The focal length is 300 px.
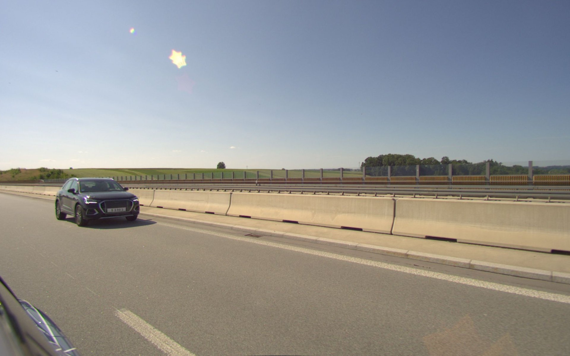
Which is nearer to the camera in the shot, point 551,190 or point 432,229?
point 432,229

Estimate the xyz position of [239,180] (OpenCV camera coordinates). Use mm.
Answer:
(-4509, 347, 32770)

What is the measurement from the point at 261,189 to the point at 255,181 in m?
2.81

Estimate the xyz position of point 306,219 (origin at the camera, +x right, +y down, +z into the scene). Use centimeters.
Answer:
(73, 117, 835)

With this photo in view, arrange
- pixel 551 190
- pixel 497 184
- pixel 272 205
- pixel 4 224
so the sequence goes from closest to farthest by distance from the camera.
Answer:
pixel 272 205
pixel 4 224
pixel 551 190
pixel 497 184

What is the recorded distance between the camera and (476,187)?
17.2 m

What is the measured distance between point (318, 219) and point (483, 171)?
15.2 m

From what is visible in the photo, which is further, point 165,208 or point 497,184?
point 497,184

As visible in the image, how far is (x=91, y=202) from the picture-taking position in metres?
12.9

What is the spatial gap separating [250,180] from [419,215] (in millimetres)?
25841

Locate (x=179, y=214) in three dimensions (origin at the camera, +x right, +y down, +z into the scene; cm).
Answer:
(-409, 145, 1194)

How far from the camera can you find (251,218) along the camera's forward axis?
1024 centimetres

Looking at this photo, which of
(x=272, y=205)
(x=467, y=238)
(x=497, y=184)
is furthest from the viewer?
(x=497, y=184)

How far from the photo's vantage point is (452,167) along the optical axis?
19069mm

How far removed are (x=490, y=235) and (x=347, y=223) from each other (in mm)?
2979

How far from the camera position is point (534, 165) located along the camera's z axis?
16461mm

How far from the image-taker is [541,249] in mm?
5061

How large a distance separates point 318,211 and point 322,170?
1761cm

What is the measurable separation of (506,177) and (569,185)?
2.68 m

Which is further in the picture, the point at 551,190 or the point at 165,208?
the point at 551,190

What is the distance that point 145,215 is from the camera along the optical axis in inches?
491

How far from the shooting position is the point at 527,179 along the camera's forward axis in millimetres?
16588

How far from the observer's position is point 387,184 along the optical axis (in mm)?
21803
